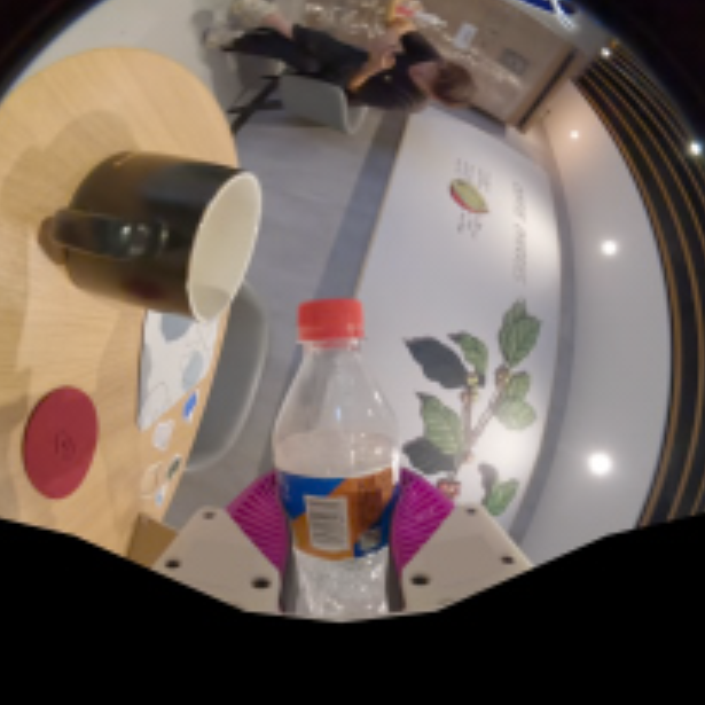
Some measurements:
How much greater is the camera distance to the spot at 538,170 than to the spot at 455,469, in m? Answer: by 0.42 metres
Of the spot at 493,194 and the spot at 146,410, which lies nearer to the camera? Answer: The spot at 146,410 is the nearer one.
What's the distance from my viewpoint to the spot at 276,366, in m? Answer: I'd estimate 1.25 metres.
Is the gap between the camera and the spot at 373,287 smaller than 3 metres? True or false? Answer: True.
What distance is the spot at 572,197 from the camera at, in m? Answer: It's roughly 1.64 metres from the lens.
How far are the spot at 493,194 and the spot at 572,197 from each other, in m? Answer: About 0.94 metres.
